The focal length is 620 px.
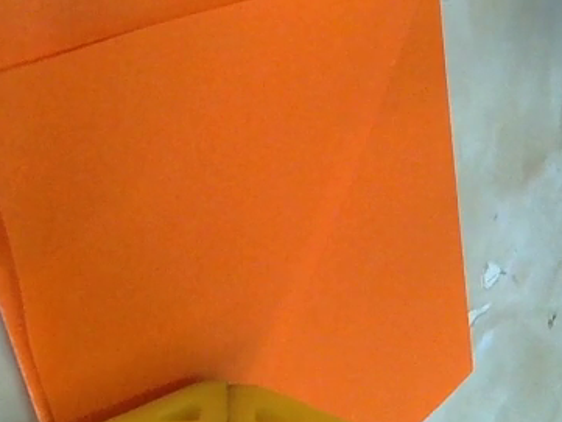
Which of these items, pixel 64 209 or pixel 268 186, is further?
pixel 268 186

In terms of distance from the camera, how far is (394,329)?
0.125 meters

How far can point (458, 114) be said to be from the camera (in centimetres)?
13.5

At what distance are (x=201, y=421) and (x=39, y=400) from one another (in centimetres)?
2.0

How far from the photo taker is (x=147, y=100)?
77 millimetres

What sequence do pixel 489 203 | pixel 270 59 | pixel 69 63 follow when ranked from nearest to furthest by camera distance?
pixel 69 63 < pixel 270 59 < pixel 489 203

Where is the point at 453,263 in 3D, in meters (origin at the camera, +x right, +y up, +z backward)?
(0.037, -0.011, -0.138)

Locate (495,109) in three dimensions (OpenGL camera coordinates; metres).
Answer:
(0.050, 0.024, -0.147)

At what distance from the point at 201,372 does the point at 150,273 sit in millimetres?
19

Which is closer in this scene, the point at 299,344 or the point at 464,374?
the point at 299,344

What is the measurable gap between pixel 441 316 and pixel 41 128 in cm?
9.8

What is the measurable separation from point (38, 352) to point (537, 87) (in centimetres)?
13.8

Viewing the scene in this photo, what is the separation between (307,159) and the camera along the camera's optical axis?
10.0 cm

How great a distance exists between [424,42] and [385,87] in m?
0.015

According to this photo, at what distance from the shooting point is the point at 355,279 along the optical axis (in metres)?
0.114

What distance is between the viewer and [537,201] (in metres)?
0.169

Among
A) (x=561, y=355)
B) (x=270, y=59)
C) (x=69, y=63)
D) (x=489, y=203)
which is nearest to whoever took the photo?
(x=69, y=63)

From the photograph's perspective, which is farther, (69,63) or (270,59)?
(270,59)

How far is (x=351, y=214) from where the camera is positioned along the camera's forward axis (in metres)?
0.110

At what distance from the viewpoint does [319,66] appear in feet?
0.325

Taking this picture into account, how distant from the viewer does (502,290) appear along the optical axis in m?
0.160

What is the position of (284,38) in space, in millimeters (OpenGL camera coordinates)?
(0, 26, -93)

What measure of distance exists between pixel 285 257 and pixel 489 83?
73 mm
